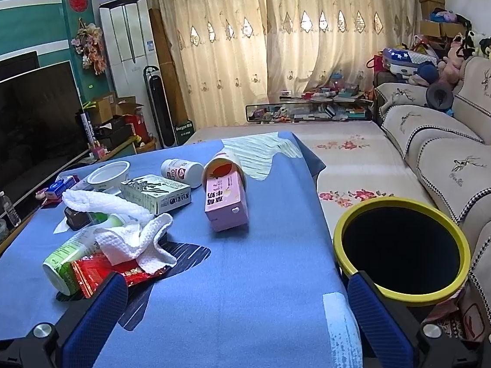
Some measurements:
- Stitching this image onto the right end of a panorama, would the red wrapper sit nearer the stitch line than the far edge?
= yes
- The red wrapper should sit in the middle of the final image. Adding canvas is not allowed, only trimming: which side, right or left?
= right
